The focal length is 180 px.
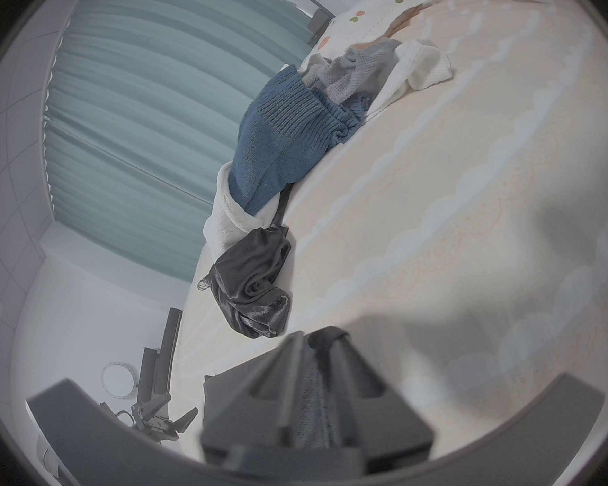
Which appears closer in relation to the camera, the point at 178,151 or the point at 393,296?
the point at 393,296

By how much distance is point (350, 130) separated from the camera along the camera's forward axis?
0.205 meters

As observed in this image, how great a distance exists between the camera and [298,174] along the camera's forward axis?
0.256 meters

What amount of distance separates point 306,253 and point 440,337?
5.46 inches

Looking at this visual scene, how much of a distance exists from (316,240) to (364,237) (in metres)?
0.060

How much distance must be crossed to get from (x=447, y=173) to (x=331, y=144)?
0.571 feet

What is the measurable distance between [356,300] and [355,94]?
8.62 inches

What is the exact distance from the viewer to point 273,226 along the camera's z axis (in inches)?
9.83

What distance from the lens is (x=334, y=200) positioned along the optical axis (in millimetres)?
180

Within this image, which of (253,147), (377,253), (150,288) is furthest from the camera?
(150,288)

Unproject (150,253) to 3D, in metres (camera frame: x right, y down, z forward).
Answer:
(-2.039, 0.142, 1.950)

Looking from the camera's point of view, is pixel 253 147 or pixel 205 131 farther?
pixel 205 131

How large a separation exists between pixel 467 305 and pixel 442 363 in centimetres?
2.9

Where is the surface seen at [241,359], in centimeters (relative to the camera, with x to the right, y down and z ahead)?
(-8.6, 15.9, 21.3)

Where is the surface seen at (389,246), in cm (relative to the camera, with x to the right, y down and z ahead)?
(5.5, 0.2, 11.0)

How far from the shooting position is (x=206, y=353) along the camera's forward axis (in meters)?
0.363

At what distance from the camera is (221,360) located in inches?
10.64

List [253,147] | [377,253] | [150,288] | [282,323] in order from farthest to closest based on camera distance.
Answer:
[150,288] → [253,147] → [282,323] → [377,253]

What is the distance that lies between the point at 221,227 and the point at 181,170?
5.164 ft

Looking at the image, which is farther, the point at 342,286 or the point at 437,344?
the point at 342,286

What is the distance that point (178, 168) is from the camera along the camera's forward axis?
131.8cm

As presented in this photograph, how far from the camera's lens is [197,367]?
39.0 cm

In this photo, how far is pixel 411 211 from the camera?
10.4 cm
